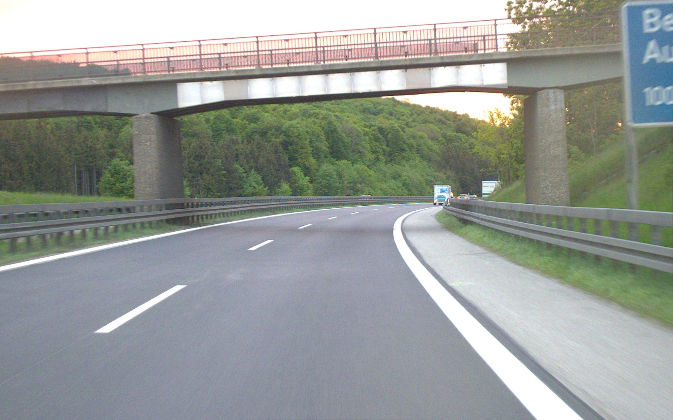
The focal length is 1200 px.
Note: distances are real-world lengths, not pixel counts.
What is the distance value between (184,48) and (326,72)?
220 inches

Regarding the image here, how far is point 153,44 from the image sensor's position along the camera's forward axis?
46225 millimetres

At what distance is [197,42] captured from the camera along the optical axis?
151 feet

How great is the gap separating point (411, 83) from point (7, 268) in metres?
25.0

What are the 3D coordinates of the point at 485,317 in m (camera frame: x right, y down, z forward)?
(1.84, 1.35, 14.58)

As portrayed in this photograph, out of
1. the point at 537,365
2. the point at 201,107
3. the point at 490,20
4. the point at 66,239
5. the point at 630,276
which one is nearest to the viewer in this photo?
the point at 537,365

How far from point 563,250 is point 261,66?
23.0 meters

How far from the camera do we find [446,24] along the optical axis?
44.6m

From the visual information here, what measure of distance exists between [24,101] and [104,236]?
45.5 feet

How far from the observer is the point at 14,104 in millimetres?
47434

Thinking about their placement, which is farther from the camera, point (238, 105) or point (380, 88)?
point (238, 105)

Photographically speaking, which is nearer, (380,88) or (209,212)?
(380,88)

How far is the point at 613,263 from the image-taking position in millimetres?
20994

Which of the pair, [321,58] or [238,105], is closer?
[321,58]

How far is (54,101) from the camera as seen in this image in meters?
47.2

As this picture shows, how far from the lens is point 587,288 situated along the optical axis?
60.1ft

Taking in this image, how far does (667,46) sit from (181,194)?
3180 cm

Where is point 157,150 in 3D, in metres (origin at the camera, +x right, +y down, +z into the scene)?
(-6.81, -2.11, 46.38)

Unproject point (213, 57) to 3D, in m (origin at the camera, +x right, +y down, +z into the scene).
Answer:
(-4.64, -5.64, 46.03)

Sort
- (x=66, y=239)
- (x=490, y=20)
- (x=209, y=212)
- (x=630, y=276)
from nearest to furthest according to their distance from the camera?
(x=630, y=276)
(x=66, y=239)
(x=490, y=20)
(x=209, y=212)

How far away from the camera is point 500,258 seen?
1066 inches

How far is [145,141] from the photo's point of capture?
46377 millimetres

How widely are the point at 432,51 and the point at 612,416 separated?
37.4 metres
